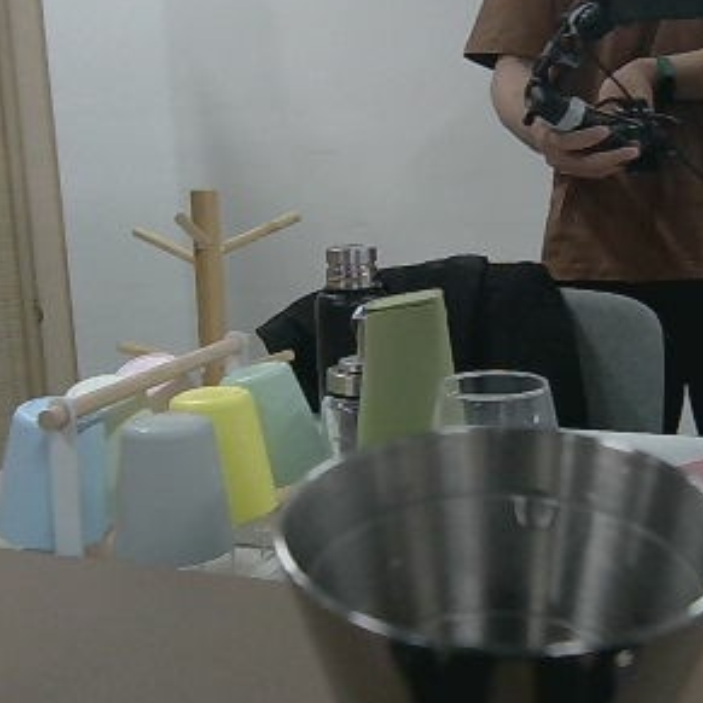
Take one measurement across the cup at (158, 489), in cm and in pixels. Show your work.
True size ~ 6.4 cm
Opposite edges: (117, 489), (223, 489)
Size in the image = 223 - 117 = 106 px
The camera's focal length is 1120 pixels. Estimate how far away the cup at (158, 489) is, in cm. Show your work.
Distance = focal length * true size / size in the image = 1120 * 6.4 / 106 = 67.6 cm
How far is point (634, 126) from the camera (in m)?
1.296
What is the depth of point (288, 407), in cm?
82.5
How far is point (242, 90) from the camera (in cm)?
260.4
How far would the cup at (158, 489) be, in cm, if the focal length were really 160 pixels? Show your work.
Distance = focal length * true size / size in the image = 160 * 6.4 / 106 = 9.7 cm
